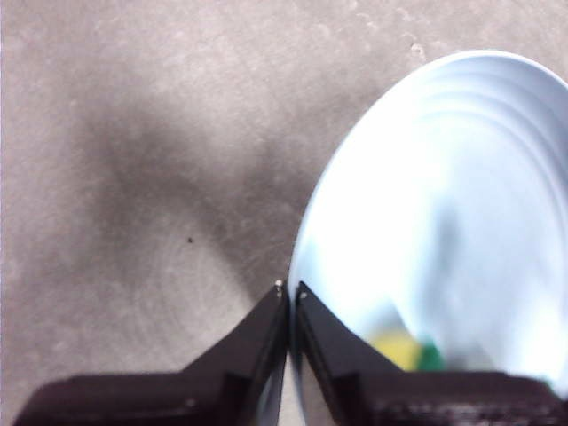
**Question:** Looking at this photo, is the surface at (x=151, y=78) or the surface at (x=533, y=147) farther from where the picture was taken?
A: the surface at (x=533, y=147)
B: the surface at (x=151, y=78)
**Answer:** B

**Question:** How far back from the lens is the surface at (x=97, y=113)?
A: 12 cm
B: 26 cm
**Answer:** B

**Question:** Tell me how far it is between the surface at (x=219, y=218) and the surface at (x=319, y=59).
A: 14 cm
B: 7 cm
**Answer:** A

**Question:** which is nearer, the surface at (x=319, y=59) or the surface at (x=219, y=218)
A: the surface at (x=319, y=59)
B: the surface at (x=219, y=218)
**Answer:** B

**Question:** What is the direct line distance between the surface at (x=285, y=31) and the surface at (x=27, y=319)?
A: 25 cm
B: 7 cm
C: 16 cm
D: 10 cm
**Answer:** A

**Question:** Which has more distance from the camera: the surface at (x=27, y=319) or the surface at (x=285, y=31)?
A: the surface at (x=27, y=319)
B: the surface at (x=285, y=31)
**Answer:** B

**Question:** For the log: distance between the surface at (x=151, y=78) and the surface at (x=97, y=113)?
A: 4 cm
B: 8 cm
**Answer:** A

